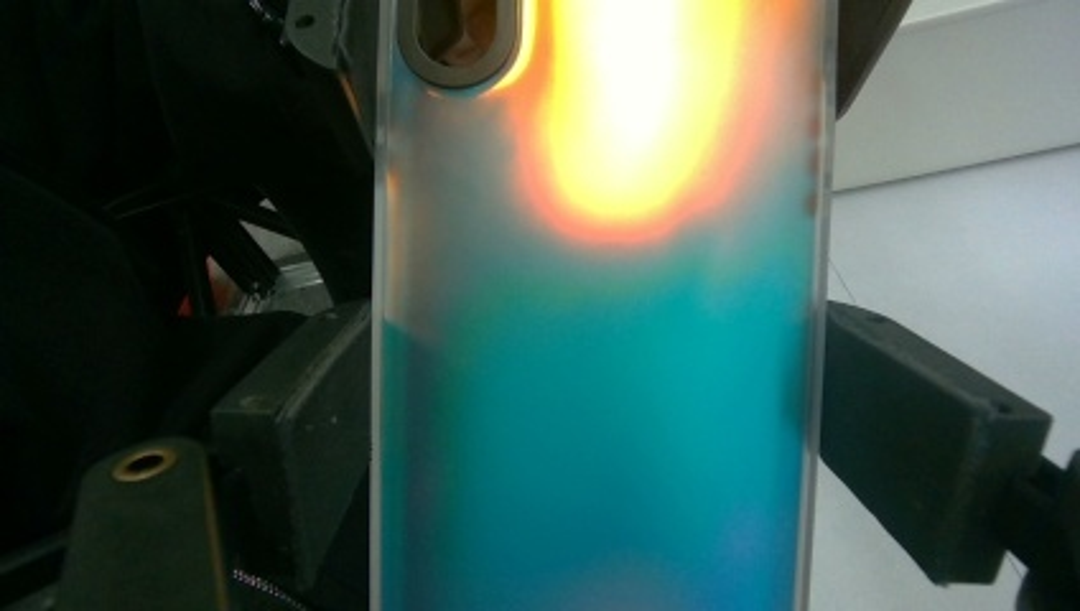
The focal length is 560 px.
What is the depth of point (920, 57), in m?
0.245
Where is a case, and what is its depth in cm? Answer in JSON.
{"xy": [599, 370], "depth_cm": 7.8}
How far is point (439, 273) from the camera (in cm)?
7.8
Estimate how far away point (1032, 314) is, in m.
0.236
